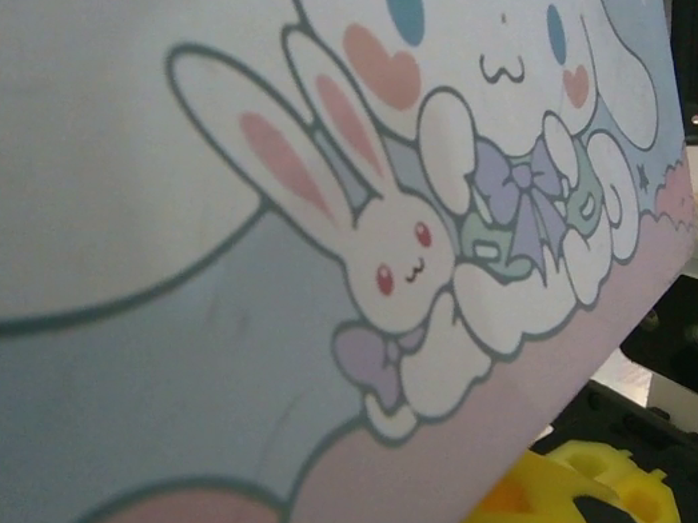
[request] The point at (x=642, y=515) vs the point at (x=666, y=0): is the first one farther from the camera?
[A] Yes
[B] No
[reply] [B]
[request] Need depth of the point at (x=697, y=71) from the camera.
[A] 0.408 m
[B] 0.881 m
[reply] [A]
[request] Distance from camera to the point at (x=686, y=19): does it exceed 0.22 m?
[A] No
[B] Yes
[reply] [B]
